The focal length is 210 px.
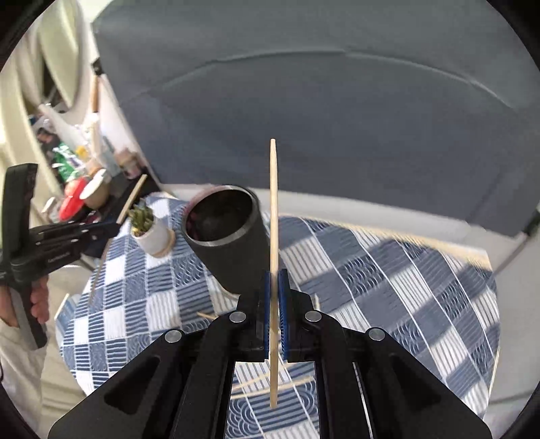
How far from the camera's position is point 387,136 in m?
0.29

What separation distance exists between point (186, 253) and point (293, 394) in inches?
13.49

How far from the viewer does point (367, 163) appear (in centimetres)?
35.0

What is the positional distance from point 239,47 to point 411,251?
0.48 meters

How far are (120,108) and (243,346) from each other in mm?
659

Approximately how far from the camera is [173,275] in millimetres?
391

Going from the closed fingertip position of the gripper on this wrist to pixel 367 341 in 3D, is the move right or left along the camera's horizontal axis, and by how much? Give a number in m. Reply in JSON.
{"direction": "right", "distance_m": 0.036}

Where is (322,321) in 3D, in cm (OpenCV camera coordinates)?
(2.2, 3.9, 7.6)

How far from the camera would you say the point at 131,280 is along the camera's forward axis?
394 mm

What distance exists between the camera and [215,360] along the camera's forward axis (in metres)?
0.06

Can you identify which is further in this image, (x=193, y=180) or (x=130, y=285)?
(x=193, y=180)

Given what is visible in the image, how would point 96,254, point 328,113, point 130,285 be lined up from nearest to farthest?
point 328,113, point 130,285, point 96,254

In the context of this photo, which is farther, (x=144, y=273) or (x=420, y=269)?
(x=144, y=273)

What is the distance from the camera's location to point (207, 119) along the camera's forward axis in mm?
383

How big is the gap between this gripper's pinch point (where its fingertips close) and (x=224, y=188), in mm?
191

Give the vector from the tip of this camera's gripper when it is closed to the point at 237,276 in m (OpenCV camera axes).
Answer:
(-0.047, 0.037, 0.158)

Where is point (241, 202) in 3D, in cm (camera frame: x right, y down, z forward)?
(-4.0, -3.2, 29.4)

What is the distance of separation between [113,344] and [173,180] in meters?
0.50

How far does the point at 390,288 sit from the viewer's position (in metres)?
0.30

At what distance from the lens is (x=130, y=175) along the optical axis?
550 millimetres

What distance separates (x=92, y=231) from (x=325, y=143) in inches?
15.02

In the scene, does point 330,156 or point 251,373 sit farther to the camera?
point 330,156

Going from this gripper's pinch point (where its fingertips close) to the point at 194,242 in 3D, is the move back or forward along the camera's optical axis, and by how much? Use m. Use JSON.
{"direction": "forward", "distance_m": 0.100}

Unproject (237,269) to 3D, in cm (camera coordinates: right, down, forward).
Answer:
(-4.3, 6.1, 27.3)

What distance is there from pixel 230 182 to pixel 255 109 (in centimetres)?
22.4

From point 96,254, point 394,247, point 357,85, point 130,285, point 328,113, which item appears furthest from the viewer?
point 96,254

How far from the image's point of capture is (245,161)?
0.45 meters
